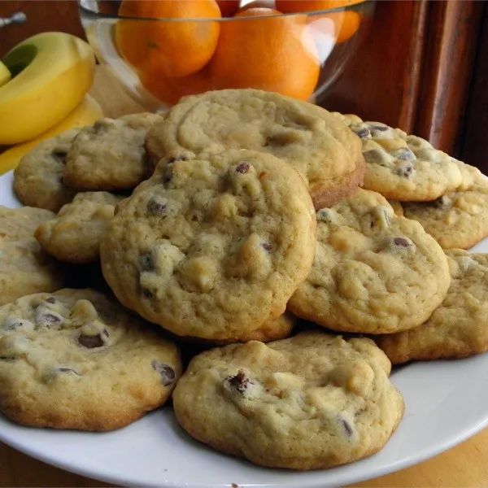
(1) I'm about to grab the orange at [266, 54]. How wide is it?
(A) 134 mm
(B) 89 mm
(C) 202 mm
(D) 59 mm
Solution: D
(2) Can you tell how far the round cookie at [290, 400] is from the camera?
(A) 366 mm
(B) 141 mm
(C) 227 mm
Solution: A
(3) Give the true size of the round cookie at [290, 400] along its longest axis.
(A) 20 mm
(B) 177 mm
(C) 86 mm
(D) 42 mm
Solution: C
